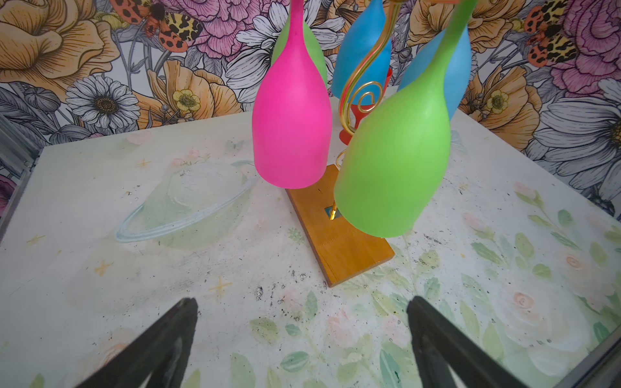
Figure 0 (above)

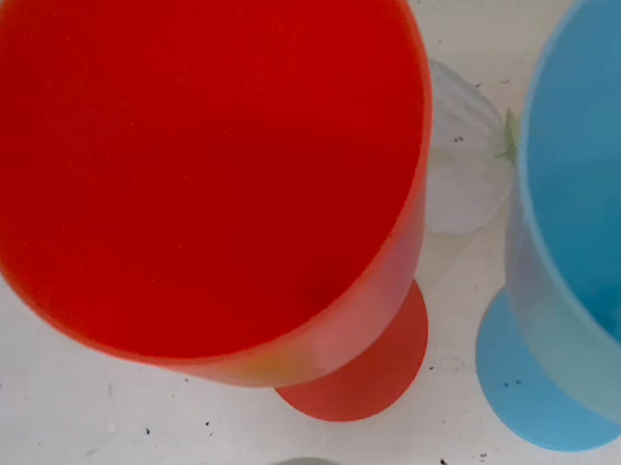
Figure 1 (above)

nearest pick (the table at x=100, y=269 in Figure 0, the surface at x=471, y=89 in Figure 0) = table at x=100, y=269 in Figure 0
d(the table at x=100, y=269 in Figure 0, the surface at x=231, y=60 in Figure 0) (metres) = 0.477
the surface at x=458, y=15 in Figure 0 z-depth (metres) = 0.112
